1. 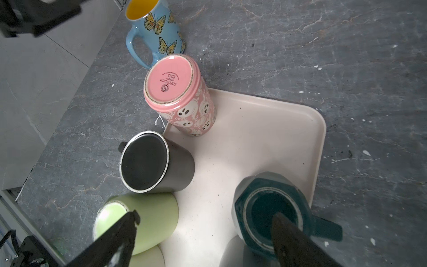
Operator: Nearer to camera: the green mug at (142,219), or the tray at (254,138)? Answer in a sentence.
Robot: Between the green mug at (142,219) and the tray at (254,138), the one that comes first in depth is the green mug.
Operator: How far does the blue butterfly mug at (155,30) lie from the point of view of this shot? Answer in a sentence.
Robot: From the viewpoint of this photo, the blue butterfly mug at (155,30) is 30.4 centimeters away.
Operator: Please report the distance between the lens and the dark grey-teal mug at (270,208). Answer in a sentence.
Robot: The dark grey-teal mug at (270,208) sits 13.3 centimeters from the camera.
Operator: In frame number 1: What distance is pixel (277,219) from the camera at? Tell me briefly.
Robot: Looking through the camera, pixel (277,219) is about 8.8 centimeters away.
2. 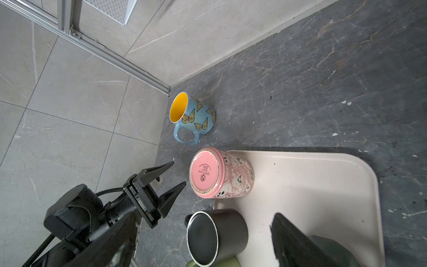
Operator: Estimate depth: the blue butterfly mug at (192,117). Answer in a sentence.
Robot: The distance between the lens and the blue butterfly mug at (192,117) is 40.3 centimeters.
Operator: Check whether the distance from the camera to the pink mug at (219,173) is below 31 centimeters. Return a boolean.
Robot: True
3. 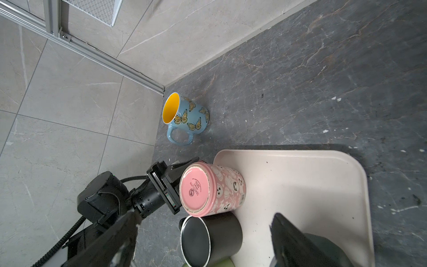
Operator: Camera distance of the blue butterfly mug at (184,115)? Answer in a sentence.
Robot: The depth at the blue butterfly mug at (184,115) is 39.8 centimeters.
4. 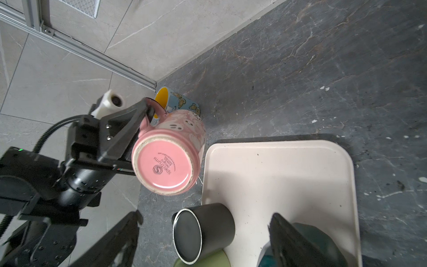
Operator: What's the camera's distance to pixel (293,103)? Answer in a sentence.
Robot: As far as I can tell, pixel (293,103) is 27.5 centimeters from the camera.
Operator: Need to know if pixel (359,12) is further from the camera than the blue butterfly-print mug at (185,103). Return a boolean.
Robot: False
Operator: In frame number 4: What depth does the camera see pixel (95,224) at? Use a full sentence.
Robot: The distance between the camera and pixel (95,224) comes out to 58.8 centimeters.
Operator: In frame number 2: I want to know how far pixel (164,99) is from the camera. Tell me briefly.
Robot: Pixel (164,99) lies at roughly 81.7 centimeters from the camera.
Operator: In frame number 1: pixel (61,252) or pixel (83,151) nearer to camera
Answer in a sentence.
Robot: Weighing pixel (61,252) against pixel (83,151) for camera distance, the nearer is pixel (61,252).
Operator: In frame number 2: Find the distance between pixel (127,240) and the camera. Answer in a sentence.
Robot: From where the picture was taken, pixel (127,240) is about 8.1 centimeters away.
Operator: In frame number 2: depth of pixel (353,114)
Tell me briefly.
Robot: Measured from the camera, pixel (353,114) is 23.9 centimeters away.
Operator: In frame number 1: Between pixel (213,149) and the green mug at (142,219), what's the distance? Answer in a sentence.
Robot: The direct distance between pixel (213,149) and the green mug at (142,219) works out to 15.0 centimeters.
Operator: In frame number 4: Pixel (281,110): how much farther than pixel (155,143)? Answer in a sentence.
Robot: The offset in depth of pixel (281,110) relative to pixel (155,143) is 13.1 centimeters.
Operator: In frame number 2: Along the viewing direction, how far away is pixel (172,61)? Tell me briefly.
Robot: Pixel (172,61) lies at roughly 62.1 centimeters from the camera.
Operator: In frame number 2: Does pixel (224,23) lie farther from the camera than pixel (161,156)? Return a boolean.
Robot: False
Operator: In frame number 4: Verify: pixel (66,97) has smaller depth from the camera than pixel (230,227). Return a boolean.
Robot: False
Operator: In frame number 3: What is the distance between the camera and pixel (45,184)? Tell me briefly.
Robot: Pixel (45,184) is at a depth of 49.9 centimeters.
